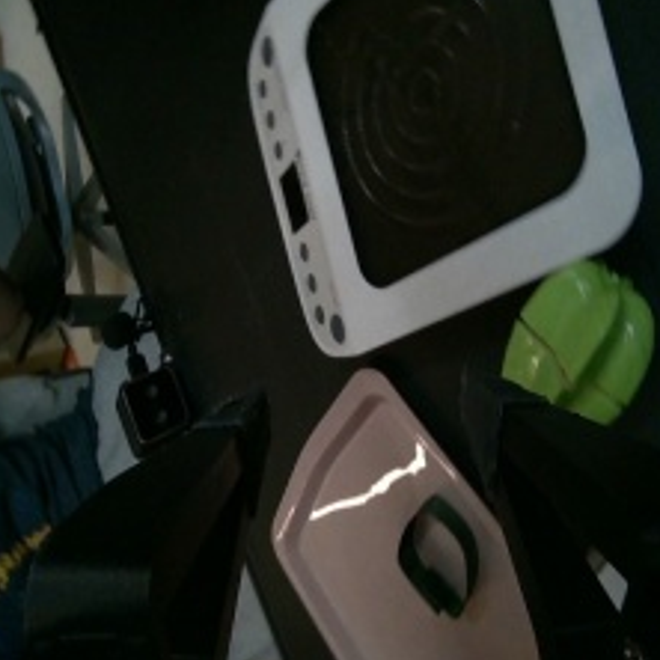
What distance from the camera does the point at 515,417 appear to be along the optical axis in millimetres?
110

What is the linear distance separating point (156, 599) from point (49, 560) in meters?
0.017

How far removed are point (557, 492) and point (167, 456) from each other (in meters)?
0.081

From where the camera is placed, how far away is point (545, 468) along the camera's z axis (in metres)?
0.097

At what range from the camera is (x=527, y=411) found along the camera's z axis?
0.362 ft

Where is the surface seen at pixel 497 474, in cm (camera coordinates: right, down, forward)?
(4.5, 2.9, 12.2)

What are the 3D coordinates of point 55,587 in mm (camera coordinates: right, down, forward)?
(-41, 29, 70)

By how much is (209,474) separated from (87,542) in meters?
0.025

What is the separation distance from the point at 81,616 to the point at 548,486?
88 millimetres

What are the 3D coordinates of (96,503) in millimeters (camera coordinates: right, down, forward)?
(-41, 23, 83)

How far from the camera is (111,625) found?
6.9 cm

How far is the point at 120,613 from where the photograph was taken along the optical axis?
0.227 ft

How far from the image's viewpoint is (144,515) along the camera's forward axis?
79 millimetres

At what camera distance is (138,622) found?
69 millimetres

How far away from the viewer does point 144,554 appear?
0.234 ft

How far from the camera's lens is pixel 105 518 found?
78mm

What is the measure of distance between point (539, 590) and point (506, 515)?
0.016 meters
